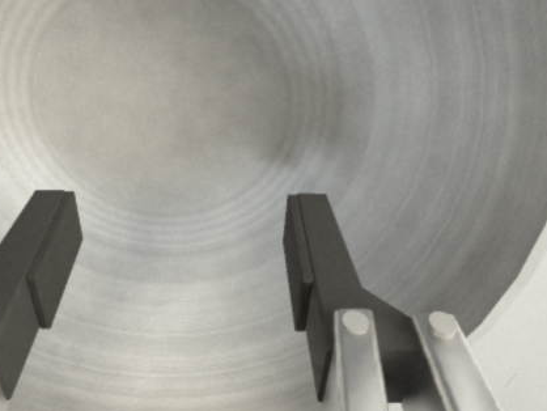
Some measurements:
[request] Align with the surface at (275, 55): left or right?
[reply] Right
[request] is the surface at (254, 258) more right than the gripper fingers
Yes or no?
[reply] Yes
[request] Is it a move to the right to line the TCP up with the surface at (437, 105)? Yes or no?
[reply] Yes
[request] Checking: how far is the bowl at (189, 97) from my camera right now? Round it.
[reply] About 14cm
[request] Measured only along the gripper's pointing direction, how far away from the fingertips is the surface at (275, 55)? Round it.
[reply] About 3cm
